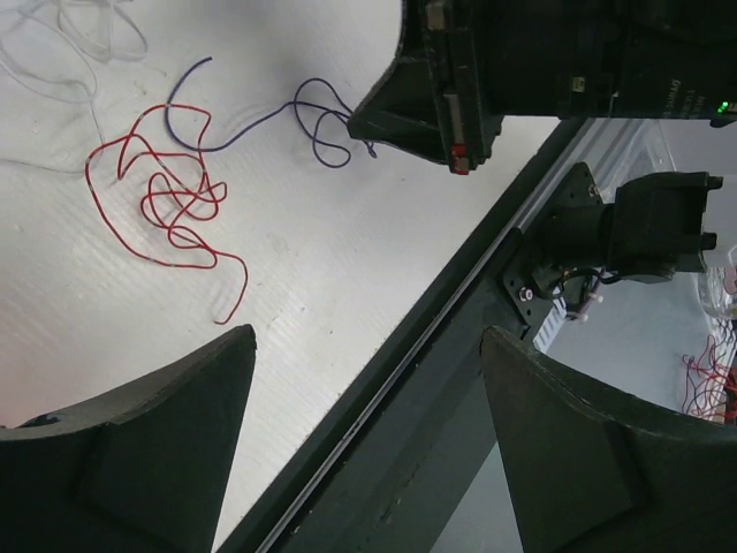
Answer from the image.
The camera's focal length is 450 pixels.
Which lies at a shorter distance from the camera: the spot at pixel (529, 293) or the spot at pixel (301, 270)?
The spot at pixel (301, 270).
In this photo, does the spot at pixel (602, 479) lie less than 1.6 in from the point the shot was taken from?
No.
If you measured from the camera, would the spot at pixel (92, 92) or the spot at pixel (334, 168) be closer?
The spot at pixel (92, 92).
Who's closer to the camera, the spot at pixel (699, 116) or the spot at pixel (294, 491)?
The spot at pixel (699, 116).
What's the as-the-crow-flies distance from the spot at pixel (301, 270) to the spot at pixel (294, 491) (inches)? Round it.
Approximately 6 in.
